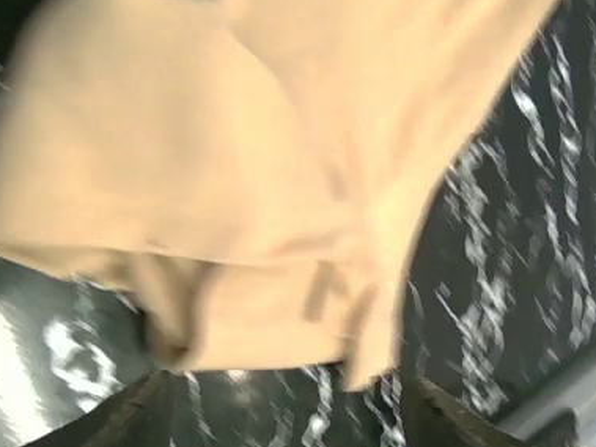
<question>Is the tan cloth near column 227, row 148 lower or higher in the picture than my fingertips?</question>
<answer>higher</answer>
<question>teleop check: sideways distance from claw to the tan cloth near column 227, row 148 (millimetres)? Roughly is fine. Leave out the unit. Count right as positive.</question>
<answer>-27</answer>
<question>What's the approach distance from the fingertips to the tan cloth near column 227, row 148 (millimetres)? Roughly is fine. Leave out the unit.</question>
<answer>136</answer>
